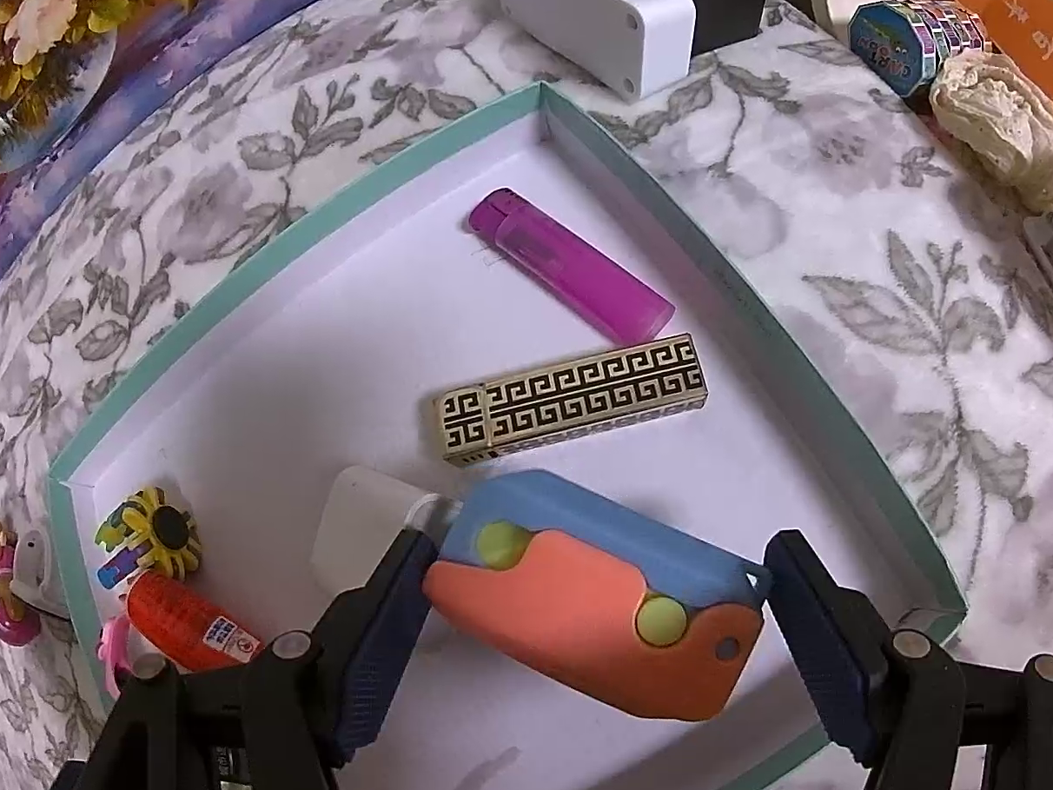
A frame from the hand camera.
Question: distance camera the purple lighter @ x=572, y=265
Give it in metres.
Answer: 0.171

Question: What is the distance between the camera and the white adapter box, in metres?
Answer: 0.178

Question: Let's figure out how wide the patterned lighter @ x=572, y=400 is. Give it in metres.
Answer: 0.022

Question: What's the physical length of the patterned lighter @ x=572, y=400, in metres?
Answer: 0.081

